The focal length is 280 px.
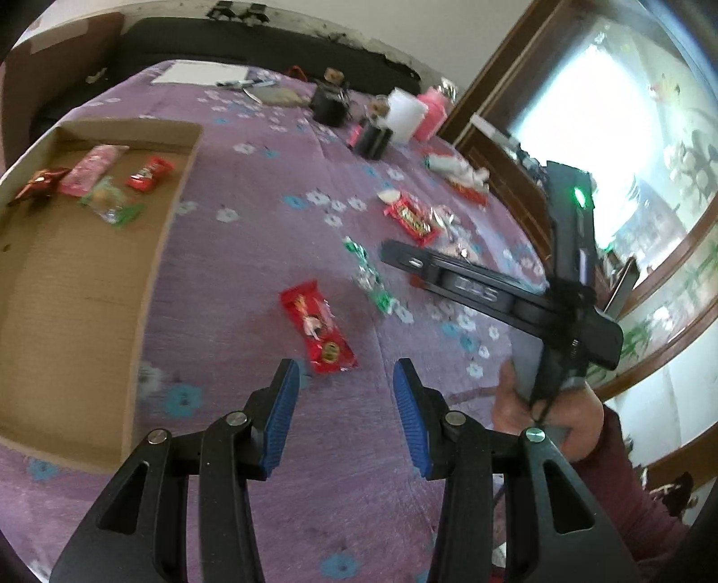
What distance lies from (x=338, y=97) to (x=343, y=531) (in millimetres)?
551

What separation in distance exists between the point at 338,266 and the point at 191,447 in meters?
0.190

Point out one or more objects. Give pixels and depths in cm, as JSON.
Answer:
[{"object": "purple bedspread", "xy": [278, 251], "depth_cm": 21.7}]

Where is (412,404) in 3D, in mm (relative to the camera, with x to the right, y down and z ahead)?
(22, 37, 86)

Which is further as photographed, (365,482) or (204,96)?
(204,96)

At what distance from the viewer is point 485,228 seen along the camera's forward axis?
17.60 inches

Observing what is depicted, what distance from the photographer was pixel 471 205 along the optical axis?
0.476 meters

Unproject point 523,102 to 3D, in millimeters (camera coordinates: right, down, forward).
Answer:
(1028, -1115, 1056)

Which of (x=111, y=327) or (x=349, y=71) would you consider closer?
(x=111, y=327)

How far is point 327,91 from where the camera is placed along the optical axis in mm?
400

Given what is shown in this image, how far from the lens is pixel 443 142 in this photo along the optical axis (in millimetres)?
671

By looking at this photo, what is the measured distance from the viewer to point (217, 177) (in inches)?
9.21

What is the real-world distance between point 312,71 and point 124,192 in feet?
4.635

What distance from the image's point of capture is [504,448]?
2.59 inches

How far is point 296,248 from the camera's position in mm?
227

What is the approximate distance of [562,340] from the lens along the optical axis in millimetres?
107

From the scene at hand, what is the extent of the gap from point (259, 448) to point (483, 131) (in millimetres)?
1575

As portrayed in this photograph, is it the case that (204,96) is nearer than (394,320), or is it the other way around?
(394,320)
